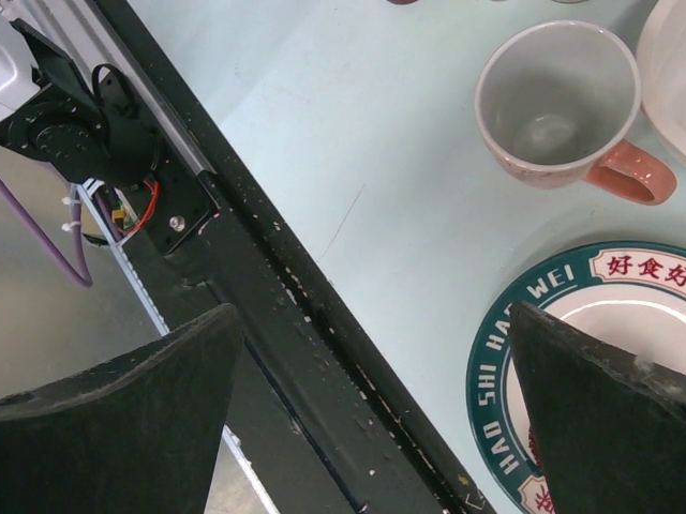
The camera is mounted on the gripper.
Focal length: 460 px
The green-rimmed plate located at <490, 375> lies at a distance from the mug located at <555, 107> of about 18.8 cm.
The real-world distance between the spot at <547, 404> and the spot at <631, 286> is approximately 22.3 cm.
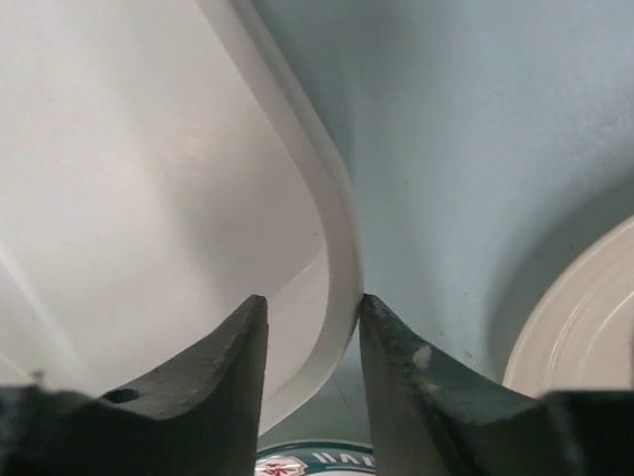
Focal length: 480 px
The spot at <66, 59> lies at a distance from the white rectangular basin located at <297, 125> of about 11.2 cm.
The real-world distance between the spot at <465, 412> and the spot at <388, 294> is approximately 15.4 cm.
